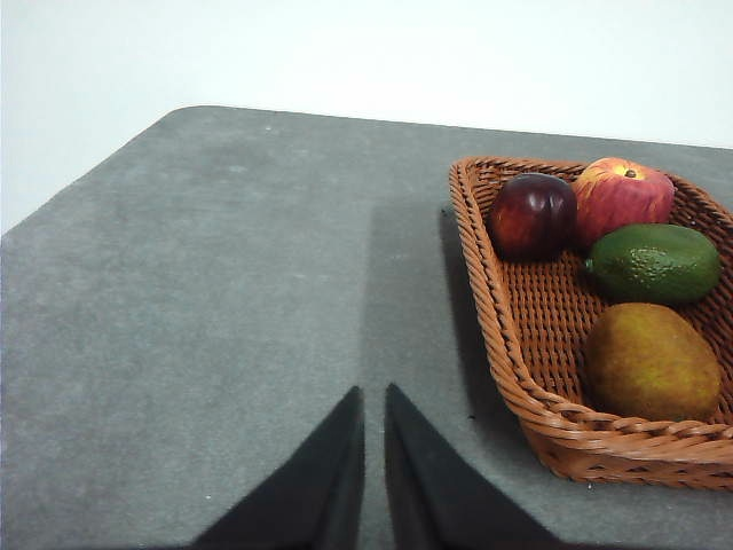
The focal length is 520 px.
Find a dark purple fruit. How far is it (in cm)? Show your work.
Position in the image: (531, 217)
Opposite edges: (531, 173), (531, 261)
Apparent span = 261 − 173 = 88 px
Real span ≈ 6.4 cm
Depth = focal length × real span / apparent span = 520 × 6.4 / 88 = 37.8 cm
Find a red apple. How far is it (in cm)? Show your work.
Position in the image: (620, 196)
Opposite edges: (578, 209), (669, 179)
Apparent span = √((669 − 578)² + (209 − 179)²) = 96 px
Real span ≈ 6.5 cm
Depth = focal length × real span / apparent span = 520 × 6.5 / 96 = 35.2 cm
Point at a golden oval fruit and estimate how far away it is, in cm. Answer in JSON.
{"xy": [651, 362], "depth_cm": 24.1}
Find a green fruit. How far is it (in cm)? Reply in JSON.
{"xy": [655, 262], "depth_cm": 32.2}
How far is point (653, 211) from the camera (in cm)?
35.8
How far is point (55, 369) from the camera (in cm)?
28.1
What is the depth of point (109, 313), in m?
0.324
